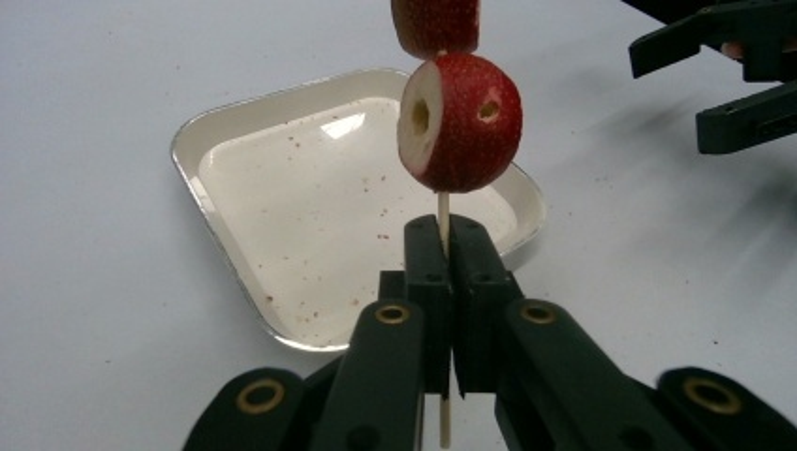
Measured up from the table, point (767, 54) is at 7.1cm.
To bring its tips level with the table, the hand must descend 7.1cm.
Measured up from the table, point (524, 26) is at 0.0cm.
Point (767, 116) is 7.5cm above the table.
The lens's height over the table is 16.4cm.
